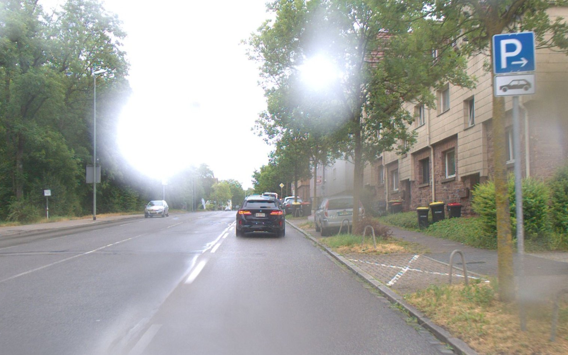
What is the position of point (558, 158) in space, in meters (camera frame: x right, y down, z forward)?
(8.25, -0.55, 18.33)

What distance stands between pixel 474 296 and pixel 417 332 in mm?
1099

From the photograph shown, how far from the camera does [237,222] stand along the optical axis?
2212 cm

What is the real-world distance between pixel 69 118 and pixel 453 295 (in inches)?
1797

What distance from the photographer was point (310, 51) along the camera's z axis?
674 inches

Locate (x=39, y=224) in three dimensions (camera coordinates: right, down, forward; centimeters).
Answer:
(-1447, 264, 3525)

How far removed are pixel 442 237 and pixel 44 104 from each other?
35.2 meters

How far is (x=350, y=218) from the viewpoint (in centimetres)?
2297

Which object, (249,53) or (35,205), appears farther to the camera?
(35,205)

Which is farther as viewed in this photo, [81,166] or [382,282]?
[81,166]

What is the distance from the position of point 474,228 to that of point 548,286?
877 cm

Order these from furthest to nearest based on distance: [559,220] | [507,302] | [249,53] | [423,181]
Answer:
[423,181], [249,53], [559,220], [507,302]

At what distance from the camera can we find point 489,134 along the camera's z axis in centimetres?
2195

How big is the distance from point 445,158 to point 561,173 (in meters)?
10.0

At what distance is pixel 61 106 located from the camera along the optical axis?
161 feet

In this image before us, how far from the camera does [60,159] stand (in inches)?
1775

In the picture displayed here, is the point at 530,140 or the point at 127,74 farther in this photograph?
the point at 127,74

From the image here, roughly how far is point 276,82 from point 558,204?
8711mm

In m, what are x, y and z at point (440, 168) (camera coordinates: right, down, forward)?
(7.08, -0.38, 27.39)

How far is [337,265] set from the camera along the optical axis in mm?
13461

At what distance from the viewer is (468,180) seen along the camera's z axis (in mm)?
23994

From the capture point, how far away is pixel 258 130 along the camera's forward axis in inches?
1898

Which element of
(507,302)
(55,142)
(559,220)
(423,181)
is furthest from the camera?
(55,142)
